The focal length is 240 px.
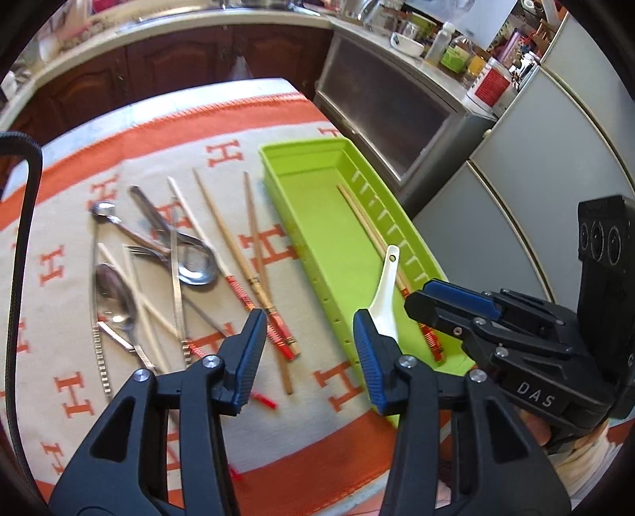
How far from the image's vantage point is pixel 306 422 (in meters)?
0.161

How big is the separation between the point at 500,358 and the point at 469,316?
0.165 ft

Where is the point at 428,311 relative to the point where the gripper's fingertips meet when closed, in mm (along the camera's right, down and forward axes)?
(78, 6, 14)

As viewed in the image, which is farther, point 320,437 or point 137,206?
point 137,206

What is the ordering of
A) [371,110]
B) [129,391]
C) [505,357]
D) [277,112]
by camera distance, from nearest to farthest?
1. [129,391]
2. [505,357]
3. [277,112]
4. [371,110]

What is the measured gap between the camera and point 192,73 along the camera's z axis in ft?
1.877

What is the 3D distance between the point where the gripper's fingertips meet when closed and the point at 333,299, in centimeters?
5.6

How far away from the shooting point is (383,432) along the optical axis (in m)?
0.166

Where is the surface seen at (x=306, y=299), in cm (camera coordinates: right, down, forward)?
(-0.4, 4.3, 21.2)

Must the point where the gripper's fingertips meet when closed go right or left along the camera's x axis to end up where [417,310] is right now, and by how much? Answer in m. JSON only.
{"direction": "right", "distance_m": 0.073}

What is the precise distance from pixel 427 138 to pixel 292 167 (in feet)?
1.580

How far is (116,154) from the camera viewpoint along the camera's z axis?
23.5 cm

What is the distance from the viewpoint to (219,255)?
0.211m

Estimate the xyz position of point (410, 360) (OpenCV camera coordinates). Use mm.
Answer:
(36, 39, 76)

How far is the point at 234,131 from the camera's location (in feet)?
0.968

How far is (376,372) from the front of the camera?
0.075 metres

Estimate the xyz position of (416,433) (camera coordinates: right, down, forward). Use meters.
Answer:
(0.027, 0.047, 0.045)

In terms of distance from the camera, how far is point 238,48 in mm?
562

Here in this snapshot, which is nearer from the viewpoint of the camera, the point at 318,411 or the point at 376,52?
the point at 318,411

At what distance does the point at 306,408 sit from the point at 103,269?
0.211 metres

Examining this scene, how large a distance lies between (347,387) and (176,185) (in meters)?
0.264

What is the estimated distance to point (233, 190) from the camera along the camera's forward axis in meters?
0.249

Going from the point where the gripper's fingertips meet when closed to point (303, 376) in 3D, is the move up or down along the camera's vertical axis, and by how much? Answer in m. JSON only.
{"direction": "down", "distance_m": 0.068}

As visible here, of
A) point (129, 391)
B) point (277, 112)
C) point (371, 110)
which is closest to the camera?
point (129, 391)

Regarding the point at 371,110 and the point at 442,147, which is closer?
the point at 442,147

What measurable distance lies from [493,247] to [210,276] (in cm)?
60.2

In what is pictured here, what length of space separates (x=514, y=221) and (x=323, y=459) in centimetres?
57.3
